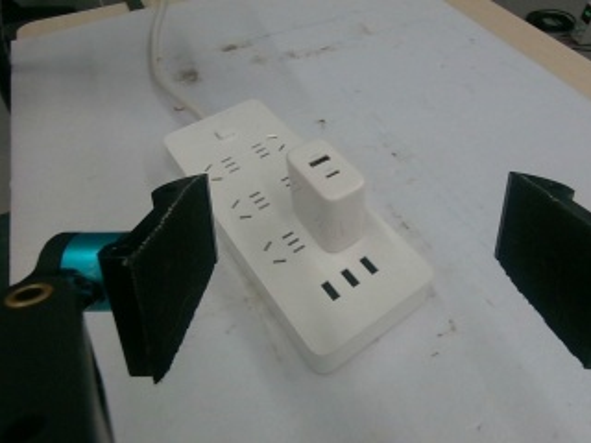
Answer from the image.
Please report the distance between the lens and the point at (320, 170). Answer: 21.5 centimetres.
Depth estimate for the point at (457, 277), please. Answer: 25.5 centimetres.
I need the actual distance from the point at (320, 170) to the point at (457, 277), not the on-screen one. Answer: 11.9 centimetres.
